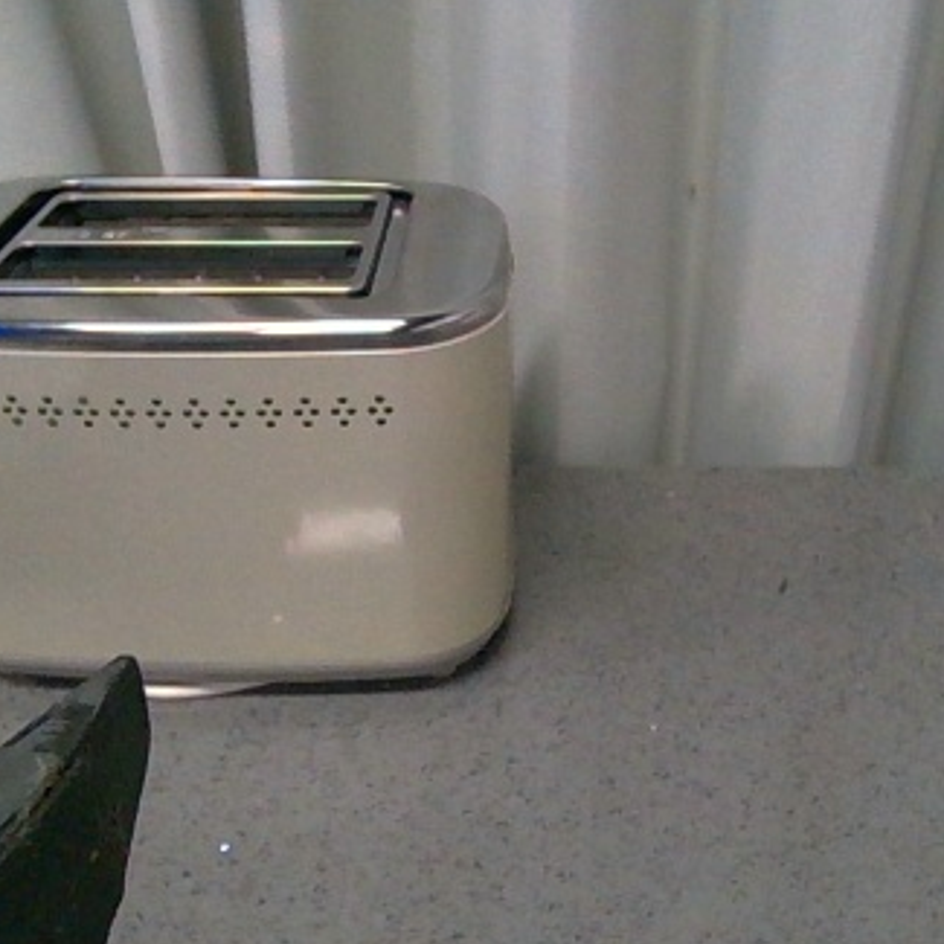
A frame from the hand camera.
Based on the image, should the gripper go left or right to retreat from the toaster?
Right
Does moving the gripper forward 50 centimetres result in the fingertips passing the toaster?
Yes
